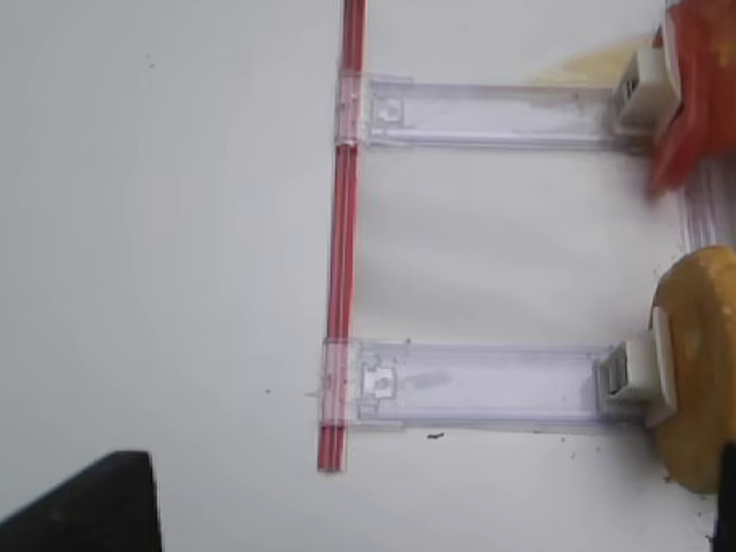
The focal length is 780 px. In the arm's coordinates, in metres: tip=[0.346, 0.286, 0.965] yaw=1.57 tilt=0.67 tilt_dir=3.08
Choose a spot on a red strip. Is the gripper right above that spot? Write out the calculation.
Red strip: pixel (355, 12)
Going straight down, the gripper lands at: (407, 537)
Gap right in the picture ≈ -0.028 m
Gap up in the picture ≈ 0.257 m
Picture right, in the arm's axes = (cos(yaw), sin(yaw)) = (cos(1.57), sin(1.57)) = (0.001, 1.000)
Picture up, in the arm's axes = (-sin(yaw), cos(yaw)) = (-1.000, 0.001)
Move = gap right × picture right + gap up × picture up = -0.028 × (0.001, 1.000) + 0.257 × (-1.000, 0.001) = (-0.257, -0.028) m
Target = tip + move = (0.346, 0.286) + (-0.257, -0.028) = (0.089, 0.258) m
Length of the move = √((-0.257)² + (-0.028)²) = 0.259 m
Lined up (within 0.02 m)? 0.259 ≥ 0.02, so no
